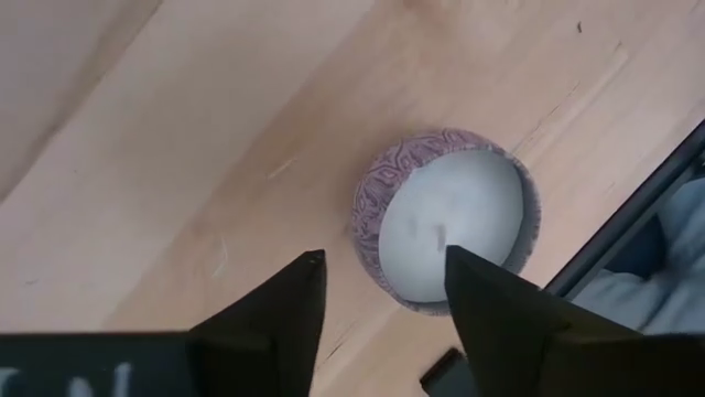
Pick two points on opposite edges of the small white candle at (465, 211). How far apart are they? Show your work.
Real span ≈ 5.8 cm
Edge pixels: (381, 266), (519, 177)
Apparent span = √((519 − 381)² + (266 − 177)²) = 164 px
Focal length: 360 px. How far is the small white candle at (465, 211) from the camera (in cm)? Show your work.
Distance from the camera = focal length × real span ÷ apparent span = 360 × 5.8 ÷ 164 = 12.7 cm
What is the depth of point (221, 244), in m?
0.133
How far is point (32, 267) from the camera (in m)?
0.118
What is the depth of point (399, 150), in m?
0.120
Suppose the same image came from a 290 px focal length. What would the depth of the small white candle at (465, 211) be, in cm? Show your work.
Distance from the camera = focal length × real span ÷ apparent span = 290 × 5.8 ÷ 164 = 10.3 cm
